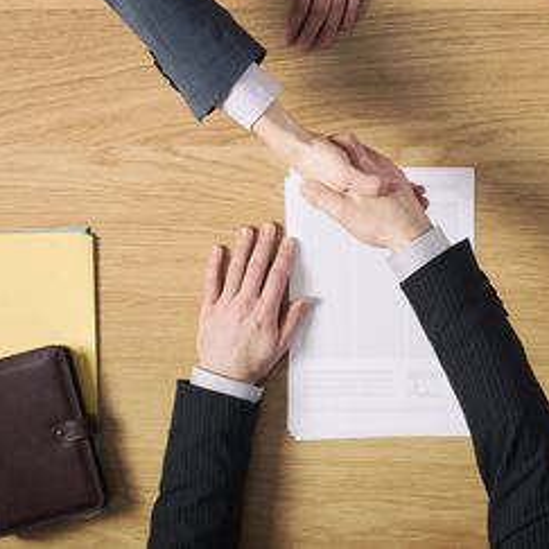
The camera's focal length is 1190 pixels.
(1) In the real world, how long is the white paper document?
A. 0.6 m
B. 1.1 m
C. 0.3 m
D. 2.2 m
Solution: C. 0.3 m
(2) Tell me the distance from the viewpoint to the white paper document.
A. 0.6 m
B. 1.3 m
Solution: B. 1.3 m
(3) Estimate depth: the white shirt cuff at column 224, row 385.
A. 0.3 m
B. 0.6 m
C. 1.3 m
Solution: C. 1.3 m
